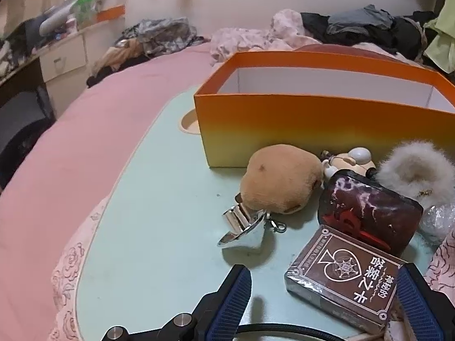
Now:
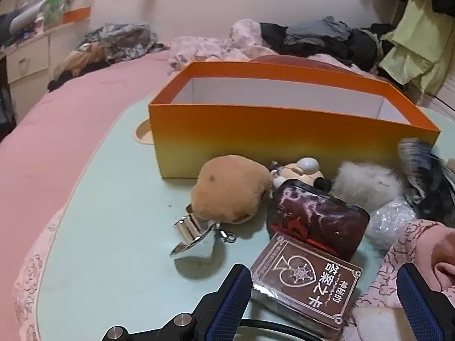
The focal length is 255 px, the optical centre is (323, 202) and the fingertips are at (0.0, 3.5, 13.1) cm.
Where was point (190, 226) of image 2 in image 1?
[240, 216]
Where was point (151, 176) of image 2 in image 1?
[199, 166]
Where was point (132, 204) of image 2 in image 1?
[178, 193]
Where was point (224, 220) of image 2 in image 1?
[275, 210]
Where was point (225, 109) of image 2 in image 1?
[272, 99]
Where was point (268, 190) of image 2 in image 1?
[319, 181]
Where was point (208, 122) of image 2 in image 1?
[256, 112]
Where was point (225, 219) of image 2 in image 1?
[276, 208]
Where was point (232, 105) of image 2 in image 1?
[282, 94]
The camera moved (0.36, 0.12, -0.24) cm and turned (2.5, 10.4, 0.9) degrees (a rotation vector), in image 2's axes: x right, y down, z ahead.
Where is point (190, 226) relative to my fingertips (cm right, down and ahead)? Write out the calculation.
In image 1: (240, 216)
Lens distortion: too large to triangulate
Depth ≈ 13.6 cm
Right of the camera ≈ -7.9 cm
Down from the camera ≈ 1.4 cm
From the fingertips = (right, down, depth) - fingertips = (-7.9, 1.4, 13.6) - (0.0, 3.5, 13.1) = (-7.9, -2.1, 0.5) cm
Between the fingers? no
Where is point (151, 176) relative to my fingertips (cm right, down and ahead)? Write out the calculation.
In image 1: (199, 166)
Lens distortion: too large to triangulate
Depth ≈ 18.3 cm
Right of the camera ≈ -14.8 cm
Down from the camera ≈ -2.2 cm
From the fingertips = (right, down, depth) - fingertips = (-14.8, -2.2, 18.3) - (0.0, 3.5, 13.1) = (-14.8, -5.7, 5.2) cm
Between the fingers? no
